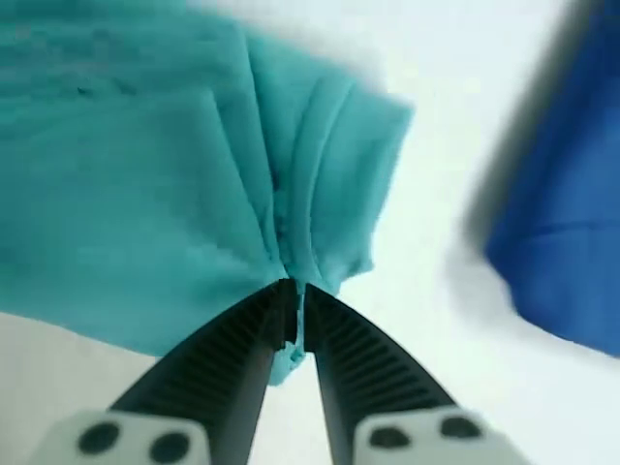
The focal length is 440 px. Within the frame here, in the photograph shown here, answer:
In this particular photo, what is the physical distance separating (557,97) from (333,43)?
0.071 m

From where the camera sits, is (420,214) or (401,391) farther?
(420,214)

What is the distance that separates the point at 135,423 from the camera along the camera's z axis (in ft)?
0.242

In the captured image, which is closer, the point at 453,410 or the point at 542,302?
the point at 453,410

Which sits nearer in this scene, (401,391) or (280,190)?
(401,391)

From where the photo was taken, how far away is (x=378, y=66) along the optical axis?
0.444ft

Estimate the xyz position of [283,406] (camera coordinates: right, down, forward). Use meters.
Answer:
(-0.015, 0.070, 0.178)

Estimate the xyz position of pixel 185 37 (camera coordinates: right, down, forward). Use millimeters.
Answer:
(-37, -54, 122)

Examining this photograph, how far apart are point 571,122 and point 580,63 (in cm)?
1.7

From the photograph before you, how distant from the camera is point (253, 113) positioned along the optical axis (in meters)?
0.125

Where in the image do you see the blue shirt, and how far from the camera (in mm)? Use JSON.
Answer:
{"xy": [561, 223], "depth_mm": 130}

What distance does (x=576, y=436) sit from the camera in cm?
18.4

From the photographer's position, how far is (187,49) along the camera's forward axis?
4.80 inches

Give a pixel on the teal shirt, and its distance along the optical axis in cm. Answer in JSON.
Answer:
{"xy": [145, 183], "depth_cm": 13.1}

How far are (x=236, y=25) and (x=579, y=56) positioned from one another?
10.0 centimetres

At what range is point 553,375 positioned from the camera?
17.5 centimetres

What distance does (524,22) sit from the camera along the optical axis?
0.131m

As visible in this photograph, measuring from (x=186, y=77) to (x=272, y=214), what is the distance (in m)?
0.046

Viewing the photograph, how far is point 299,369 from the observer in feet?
0.566
